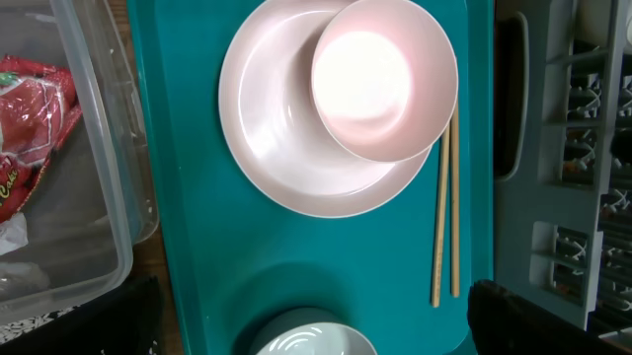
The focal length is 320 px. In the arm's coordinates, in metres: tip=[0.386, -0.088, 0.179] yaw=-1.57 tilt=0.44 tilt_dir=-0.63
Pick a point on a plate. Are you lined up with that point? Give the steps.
Plate: at (319, 180)
Going straight down, the gripper lands at: (257, 195)
Error right in the image ≈ 0.052 m
Error up in the image ≈ 0.013 m
Image right, in the arm's axes = (cos(yaw), sin(yaw)) = (cos(-1.57), sin(-1.57)) = (0.001, -1.000)
Image up, in the arm's axes = (-sin(yaw), cos(yaw)) = (1.000, 0.001)
Move = error right × image right + error up × image up = 0.052 × (0.001, -1.000) + 0.013 × (1.000, 0.001) = (0.013, -0.052) m
Target = tip + move = (0.386, -0.088) + (0.013, -0.052) = (0.399, -0.140) m
Length of the move = √(0.013² + (-0.052)²) = 0.054 m
Lined up (within 0.02 m)? 0.054 ≥ 0.02, so no
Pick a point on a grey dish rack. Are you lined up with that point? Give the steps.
Grey dish rack: at (563, 218)
Going straight down, the gripper lands at: (257, 195)
Error right in the image ≈ 0.254 m
Error up in the image ≈ -0.017 m
Image right, in the arm's axes = (cos(yaw), sin(yaw)) = (cos(-1.57), sin(-1.57)) = (0.001, -1.000)
Image up, in the arm's axes = (-sin(yaw), cos(yaw)) = (1.000, 0.001)
Move = error right × image right + error up × image up = 0.254 × (0.001, -1.000) + (-0.017) × (1.000, 0.001) = (-0.017, -0.254) m
Target = tip + move = (0.386, -0.088) + (-0.017, -0.254) = (0.369, -0.342) m
Length of the move = √((-0.017)² + (-0.254)²) = 0.255 m
Lined up (within 0.02 m)? 0.255 ≥ 0.02, so no
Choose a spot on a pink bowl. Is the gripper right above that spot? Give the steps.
Pink bowl: at (385, 75)
Going straight down, the gripper lands at: (257, 195)
Error right in the image ≈ 0.111 m
Error up in the image ≈ 0.105 m
Image right, in the arm's axes = (cos(yaw), sin(yaw)) = (cos(-1.57), sin(-1.57)) = (0.001, -1.000)
Image up, in the arm's axes = (-sin(yaw), cos(yaw)) = (1.000, 0.001)
Move = error right × image right + error up × image up = 0.111 × (0.001, -1.000) + 0.105 × (1.000, 0.001) = (0.105, -0.111) m
Target = tip + move = (0.386, -0.088) + (0.105, -0.111) = (0.491, -0.199) m
Length of the move = √(0.105² + (-0.111)²) = 0.153 m
Lined up (within 0.02 m)? 0.153 ≥ 0.02, so no
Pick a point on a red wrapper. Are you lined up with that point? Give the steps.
Red wrapper: at (40, 109)
Going straight down, the gripper lands at: (257, 195)
Error right in the image ≈ -0.140 m
Error up in the image ≈ 0.064 m
Image right, in the arm's axes = (cos(yaw), sin(yaw)) = (cos(-1.57), sin(-1.57)) = (0.001, -1.000)
Image up, in the arm's axes = (-sin(yaw), cos(yaw)) = (1.000, 0.001)
Move = error right × image right + error up × image up = -0.140 × (0.001, -1.000) + 0.064 × (1.000, 0.001) = (0.064, 0.140) m
Target = tip + move = (0.386, -0.088) + (0.064, 0.140) = (0.450, 0.052) m
Length of the move = √(0.064² + 0.140²) = 0.154 m
Lined up (within 0.02 m)? 0.154 ≥ 0.02, so no
